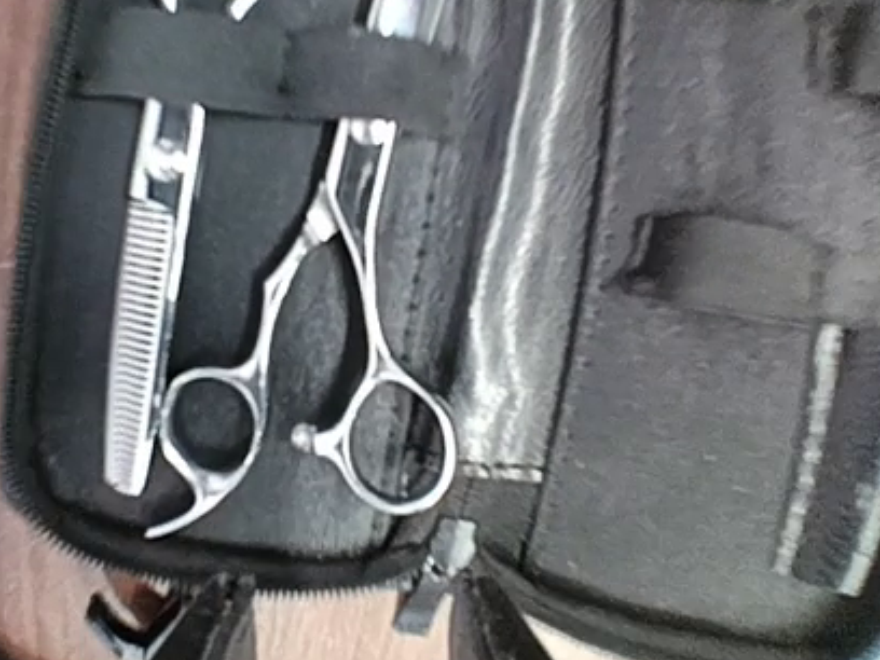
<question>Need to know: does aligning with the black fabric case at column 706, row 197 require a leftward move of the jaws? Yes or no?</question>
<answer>No.</answer>
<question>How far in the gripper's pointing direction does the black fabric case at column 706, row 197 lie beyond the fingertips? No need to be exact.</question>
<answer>6 cm.</answer>
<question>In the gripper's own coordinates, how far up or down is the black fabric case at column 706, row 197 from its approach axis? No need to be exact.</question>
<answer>Up by 4 cm.</answer>
